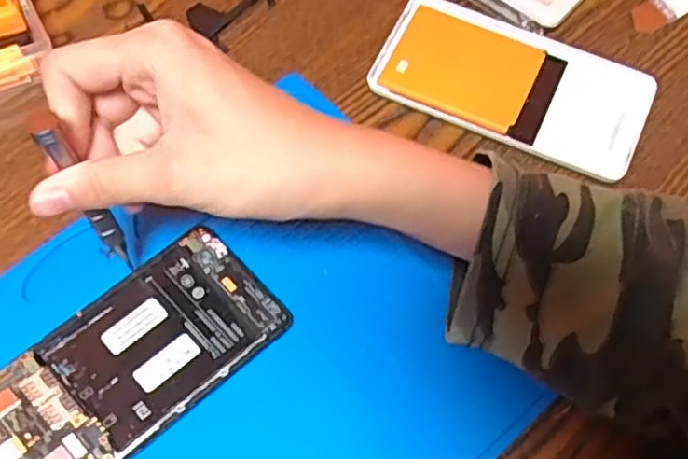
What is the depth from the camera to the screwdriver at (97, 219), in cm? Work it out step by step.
Edge pixels: (37, 111), (129, 267)
Real size across the line of sight ≈ 7.4 cm
Size in the image = √((129 − 37)² + (267 − 111)²) = 181 px
Focal length ≈ 680 px
Depth = focal length × real size / size in the image = 680 × 7.4 / 181 = 27.8 cm
